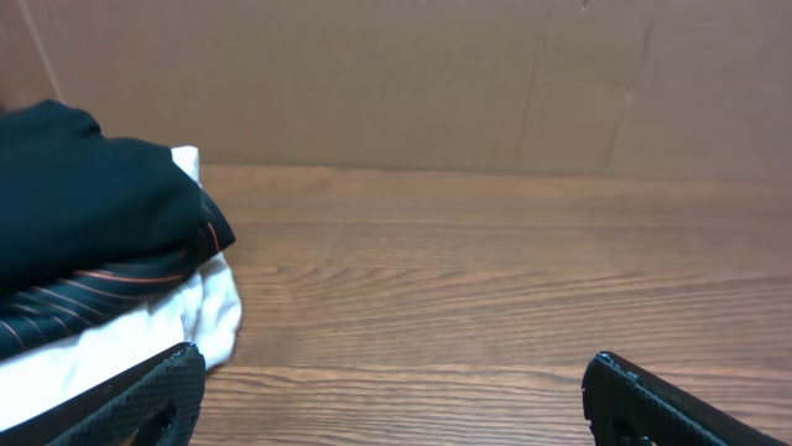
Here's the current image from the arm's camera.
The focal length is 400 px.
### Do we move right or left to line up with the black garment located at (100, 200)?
Left

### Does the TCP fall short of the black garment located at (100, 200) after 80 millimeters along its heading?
Yep

